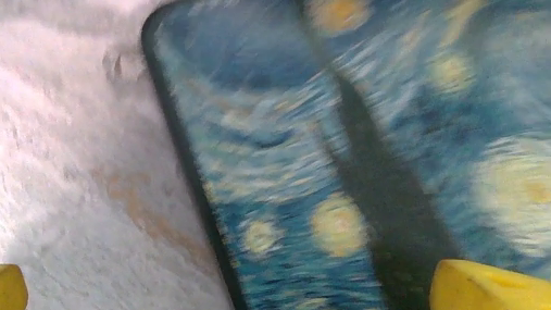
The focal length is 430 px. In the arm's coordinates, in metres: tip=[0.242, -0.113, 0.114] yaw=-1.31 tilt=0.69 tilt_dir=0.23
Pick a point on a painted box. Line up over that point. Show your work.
Painted box: at (389, 138)
Spot straight below the gripper: (224, 277)
Gap right in the image ≈ 0.046 m
Gap up in the image ≈ 0.037 m
Image right, in the arm's axes = (cos(yaw), sin(yaw)) = (cos(-1.31), sin(-1.31)) = (0.258, -0.966)
Image up, in the arm's axes = (-sin(yaw), cos(yaw)) = (0.966, 0.258)
Move = gap right × image right + gap up × image up = 0.046 × (0.258, -0.966) + 0.037 × (0.966, 0.258) = (0.048, -0.035) m
New position = tip + move = (0.242, -0.113) + (0.048, -0.035) = (0.290, -0.148) m
Distance to move = √(0.048² + (-0.035)²) = 0.059 m
Lined up before moving (within 0.02 m)? 0.059 ≥ 0.02, so no
